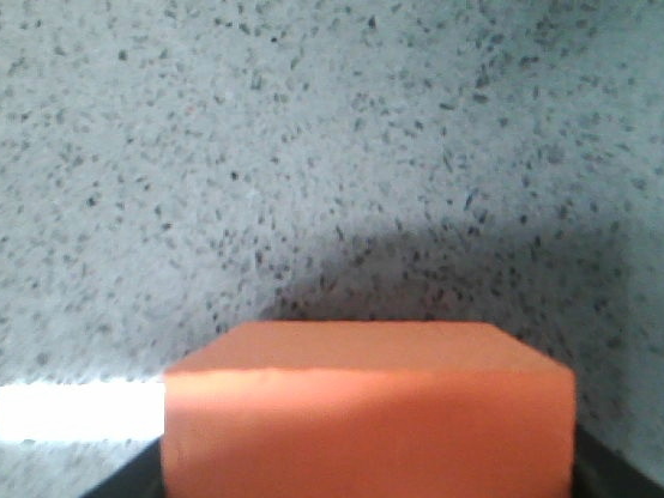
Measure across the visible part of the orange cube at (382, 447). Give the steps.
Real span ≈ 5.7 cm
Edge pixels: (162, 447), (573, 447)
Span in the image = 573 - 162 = 411 px
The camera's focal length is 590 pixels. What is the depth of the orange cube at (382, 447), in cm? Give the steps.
Distance from the camera = focal length * real span / span in the image = 590 * 5.7 / 411 = 8.2 cm
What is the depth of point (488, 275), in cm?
14.8
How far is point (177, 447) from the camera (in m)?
0.08
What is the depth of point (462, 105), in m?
0.15
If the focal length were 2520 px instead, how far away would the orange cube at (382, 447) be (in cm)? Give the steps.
Distance from the camera = focal length * real span / span in the image = 2520 * 5.7 / 411 = 34.9 cm
